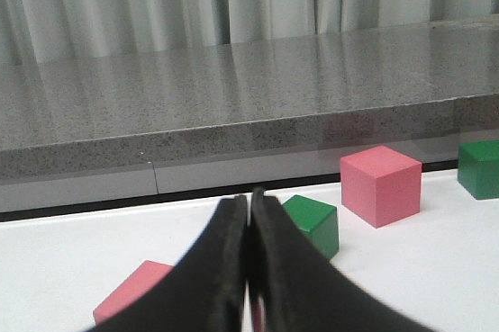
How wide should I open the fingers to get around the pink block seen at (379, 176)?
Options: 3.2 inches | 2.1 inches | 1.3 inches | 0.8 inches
3.2 inches
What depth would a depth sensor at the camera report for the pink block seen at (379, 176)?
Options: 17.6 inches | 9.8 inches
17.6 inches
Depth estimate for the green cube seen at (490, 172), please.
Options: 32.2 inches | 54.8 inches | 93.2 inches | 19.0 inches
19.0 inches
